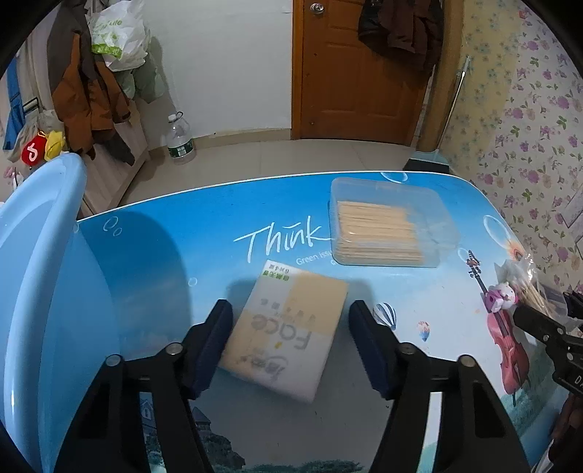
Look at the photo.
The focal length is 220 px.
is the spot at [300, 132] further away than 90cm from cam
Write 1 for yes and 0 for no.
1
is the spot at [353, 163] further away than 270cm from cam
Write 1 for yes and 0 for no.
0
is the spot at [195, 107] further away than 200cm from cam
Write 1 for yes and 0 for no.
0
